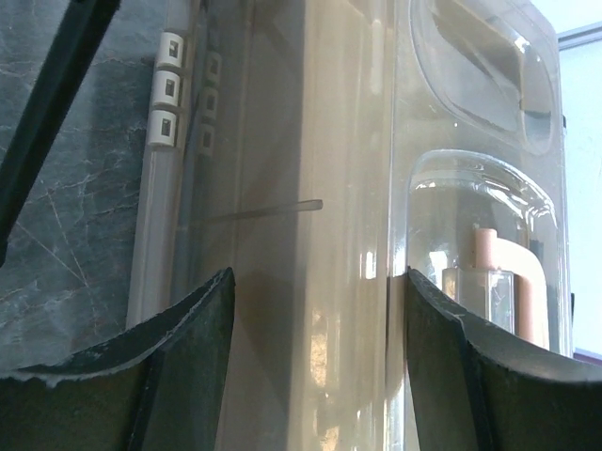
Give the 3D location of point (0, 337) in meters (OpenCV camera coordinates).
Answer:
(-0.158, 0.059, 0.221)

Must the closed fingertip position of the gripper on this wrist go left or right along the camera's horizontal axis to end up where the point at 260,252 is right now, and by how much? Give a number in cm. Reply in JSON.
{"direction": "left", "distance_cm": 2.0}

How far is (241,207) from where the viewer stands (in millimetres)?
151

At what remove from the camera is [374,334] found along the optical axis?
13.3 cm

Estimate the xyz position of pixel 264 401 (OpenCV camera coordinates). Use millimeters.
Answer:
(-12, 57, 132)

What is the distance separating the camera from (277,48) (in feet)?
0.474

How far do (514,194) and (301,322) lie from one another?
0.487 ft

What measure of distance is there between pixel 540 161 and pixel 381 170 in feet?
0.434

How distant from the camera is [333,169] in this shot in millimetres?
133

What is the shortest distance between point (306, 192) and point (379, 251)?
0.032 meters

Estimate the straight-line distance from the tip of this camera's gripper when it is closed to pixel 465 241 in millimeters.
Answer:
82

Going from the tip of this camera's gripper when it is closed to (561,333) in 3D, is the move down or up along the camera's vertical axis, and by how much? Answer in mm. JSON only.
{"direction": "down", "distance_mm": 39}

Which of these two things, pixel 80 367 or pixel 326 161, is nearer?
pixel 80 367

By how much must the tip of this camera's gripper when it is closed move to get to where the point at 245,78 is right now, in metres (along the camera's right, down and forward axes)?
(-0.027, -0.075, 0.008)

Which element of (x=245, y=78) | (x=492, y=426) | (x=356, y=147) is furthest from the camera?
(x=245, y=78)

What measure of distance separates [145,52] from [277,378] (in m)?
0.254

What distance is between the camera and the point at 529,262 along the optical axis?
0.197m

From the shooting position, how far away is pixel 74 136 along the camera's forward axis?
25.2 centimetres

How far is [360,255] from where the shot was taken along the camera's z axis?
0.133m

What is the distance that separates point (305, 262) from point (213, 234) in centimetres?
5.3

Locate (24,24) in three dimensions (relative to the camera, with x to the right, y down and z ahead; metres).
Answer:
(-0.153, -0.112, 0.234)

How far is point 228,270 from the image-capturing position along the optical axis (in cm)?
13.9

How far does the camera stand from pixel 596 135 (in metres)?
0.782

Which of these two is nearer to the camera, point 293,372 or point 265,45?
point 293,372

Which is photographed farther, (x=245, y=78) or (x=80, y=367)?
(x=245, y=78)

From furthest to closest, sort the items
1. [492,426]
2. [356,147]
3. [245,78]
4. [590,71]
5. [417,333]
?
[590,71], [245,78], [356,147], [417,333], [492,426]

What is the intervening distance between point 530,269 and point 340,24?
147mm
